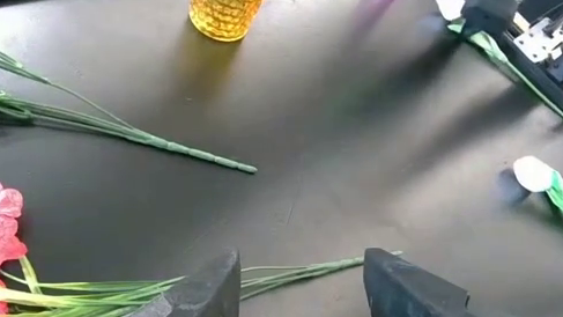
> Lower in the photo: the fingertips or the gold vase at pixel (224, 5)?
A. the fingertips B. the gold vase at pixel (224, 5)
A. the fingertips
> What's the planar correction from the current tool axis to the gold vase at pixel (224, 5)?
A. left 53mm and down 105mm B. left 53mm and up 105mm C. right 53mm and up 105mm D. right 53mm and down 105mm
B. left 53mm and up 105mm
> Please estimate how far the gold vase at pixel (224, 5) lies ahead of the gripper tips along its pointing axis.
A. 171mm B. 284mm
B. 284mm
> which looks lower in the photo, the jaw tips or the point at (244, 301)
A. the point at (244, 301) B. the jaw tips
A. the point at (244, 301)
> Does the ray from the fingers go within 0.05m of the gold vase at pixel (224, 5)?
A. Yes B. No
B. No
